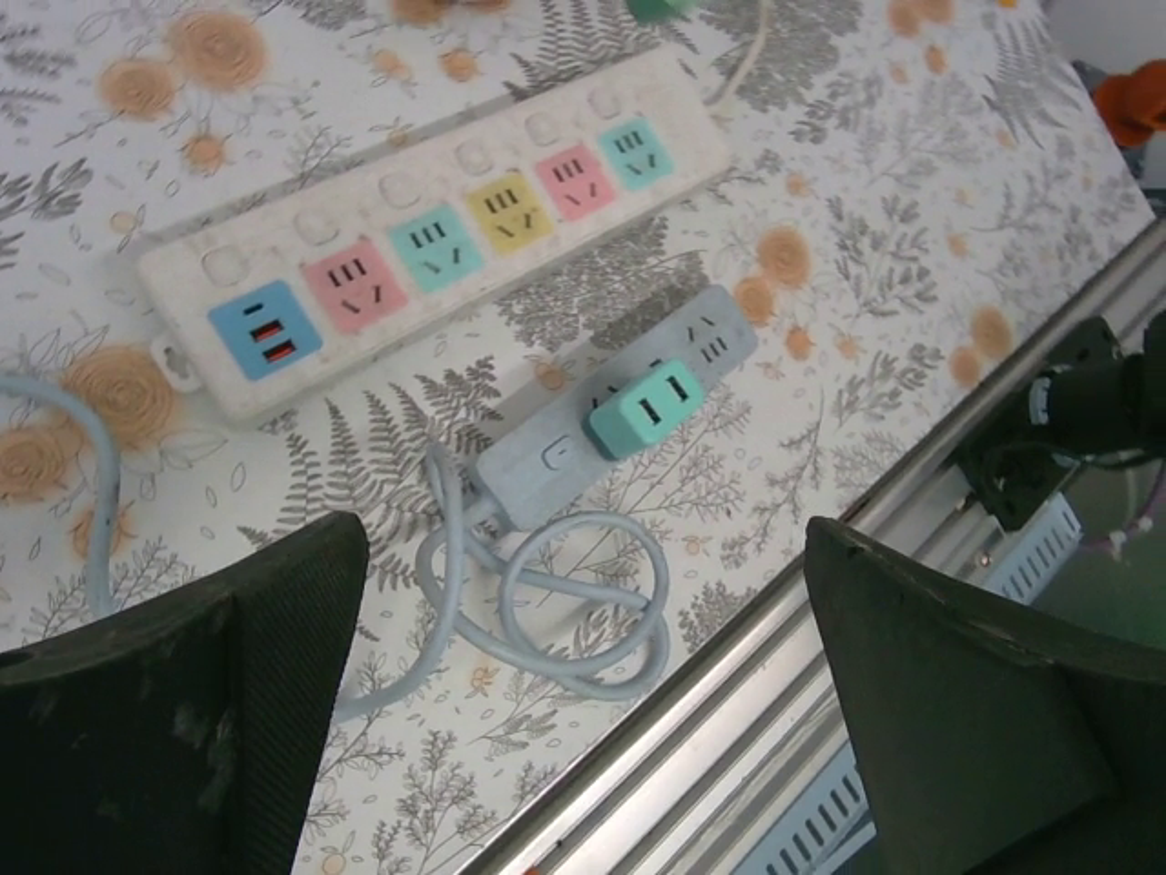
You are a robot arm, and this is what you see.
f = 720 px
Using the camera axes x right, y down, z forward, what are the x, y, z coordinates of the teal plug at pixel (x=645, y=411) in m? (0.030, -0.012, 0.311)
